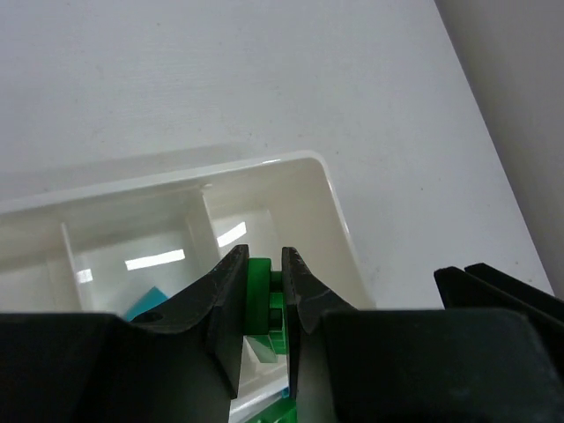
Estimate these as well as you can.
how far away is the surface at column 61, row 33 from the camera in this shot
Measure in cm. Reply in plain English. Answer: The surface at column 61, row 33 sits about 29.2 cm away.
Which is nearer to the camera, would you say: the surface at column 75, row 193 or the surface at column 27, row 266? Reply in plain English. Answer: The surface at column 75, row 193 is in front.
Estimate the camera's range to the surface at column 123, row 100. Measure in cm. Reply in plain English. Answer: The camera is 30.0 cm from the surface at column 123, row 100.
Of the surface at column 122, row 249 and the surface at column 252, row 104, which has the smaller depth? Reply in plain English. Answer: The surface at column 122, row 249 is closer.
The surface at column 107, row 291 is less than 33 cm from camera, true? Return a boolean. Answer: true
